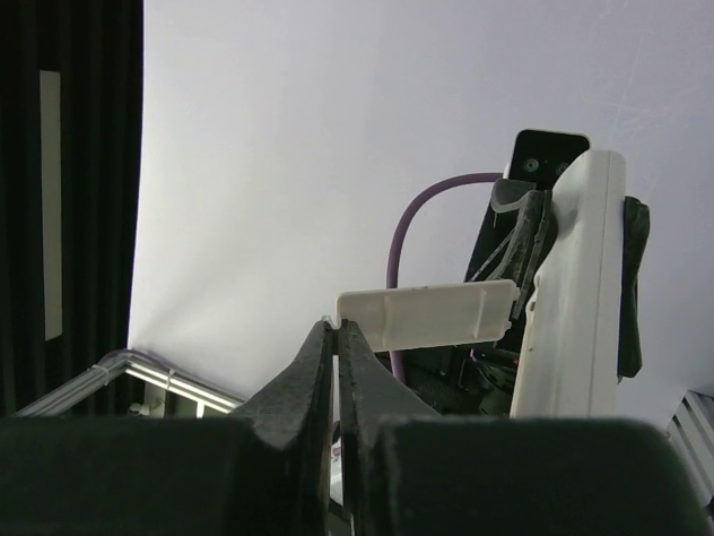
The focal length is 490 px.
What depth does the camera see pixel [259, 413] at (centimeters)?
7.9cm
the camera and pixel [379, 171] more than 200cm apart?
no
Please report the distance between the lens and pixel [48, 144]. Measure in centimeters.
192.5cm
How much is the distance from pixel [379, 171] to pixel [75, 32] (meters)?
1.893m
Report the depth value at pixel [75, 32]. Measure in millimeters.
1941mm
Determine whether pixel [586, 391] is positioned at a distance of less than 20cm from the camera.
yes
